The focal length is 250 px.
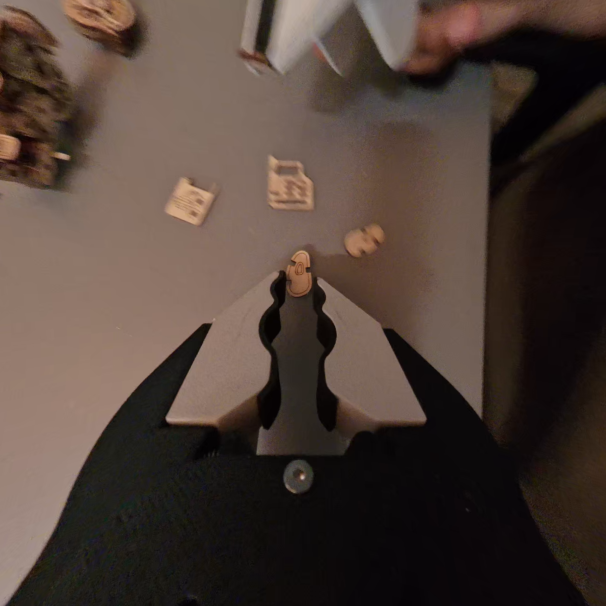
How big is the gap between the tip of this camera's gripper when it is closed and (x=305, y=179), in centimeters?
7.3

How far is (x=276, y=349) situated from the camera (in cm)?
15.6

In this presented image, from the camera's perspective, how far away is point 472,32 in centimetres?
12.7

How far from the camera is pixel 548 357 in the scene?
0.156m

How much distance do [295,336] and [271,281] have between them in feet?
0.157

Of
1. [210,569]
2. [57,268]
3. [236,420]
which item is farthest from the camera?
[57,268]

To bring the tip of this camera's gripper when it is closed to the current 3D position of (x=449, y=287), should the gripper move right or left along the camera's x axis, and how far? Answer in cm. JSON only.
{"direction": "right", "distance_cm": 10.0}

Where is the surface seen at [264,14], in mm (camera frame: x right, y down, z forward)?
(-14, -106, 94)

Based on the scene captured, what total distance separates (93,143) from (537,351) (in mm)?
316

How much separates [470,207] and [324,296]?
0.146 metres

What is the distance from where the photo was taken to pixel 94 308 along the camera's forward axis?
150 mm

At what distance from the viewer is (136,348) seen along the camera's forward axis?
0.149 metres

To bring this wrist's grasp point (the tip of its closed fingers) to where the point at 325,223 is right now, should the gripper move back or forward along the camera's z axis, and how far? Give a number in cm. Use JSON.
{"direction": "forward", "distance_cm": 2.0}

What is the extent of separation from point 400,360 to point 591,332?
0.487 feet

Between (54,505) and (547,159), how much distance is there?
15.63 inches

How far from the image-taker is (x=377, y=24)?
4.12 inches

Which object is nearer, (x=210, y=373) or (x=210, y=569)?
(x=210, y=569)

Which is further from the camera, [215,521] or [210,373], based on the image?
[210,373]

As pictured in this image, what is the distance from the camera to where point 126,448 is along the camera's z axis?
0.058 meters

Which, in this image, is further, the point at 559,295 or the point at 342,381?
the point at 559,295

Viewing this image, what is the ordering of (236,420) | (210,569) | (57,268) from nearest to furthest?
(210,569) → (236,420) → (57,268)

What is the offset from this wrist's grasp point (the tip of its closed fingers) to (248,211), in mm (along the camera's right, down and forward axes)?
(-36, -47, 16)

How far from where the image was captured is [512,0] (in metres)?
0.148

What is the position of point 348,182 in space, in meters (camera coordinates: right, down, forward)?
(0.032, -0.085, 0.179)

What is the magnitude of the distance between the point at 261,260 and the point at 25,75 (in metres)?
0.154

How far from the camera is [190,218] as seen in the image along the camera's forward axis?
16.2 cm

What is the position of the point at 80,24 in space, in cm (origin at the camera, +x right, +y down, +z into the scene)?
(-14.2, -17.7, 16.2)
